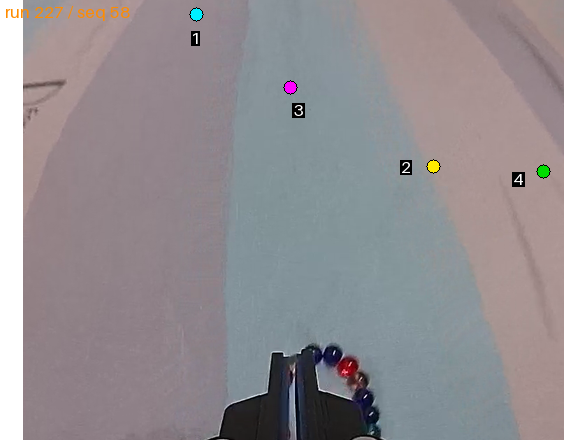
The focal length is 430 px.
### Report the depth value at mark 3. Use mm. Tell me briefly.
It's roughly 364 mm from the lens.

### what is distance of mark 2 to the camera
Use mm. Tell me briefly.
I'd estimate 304 mm.

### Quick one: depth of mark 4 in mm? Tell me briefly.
That's 313 mm.

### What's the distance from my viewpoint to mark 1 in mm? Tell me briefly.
Estimated at 468 mm.

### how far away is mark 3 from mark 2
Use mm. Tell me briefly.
Somewhere around 142 mm.

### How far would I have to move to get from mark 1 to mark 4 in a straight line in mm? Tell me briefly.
Around 411 mm.

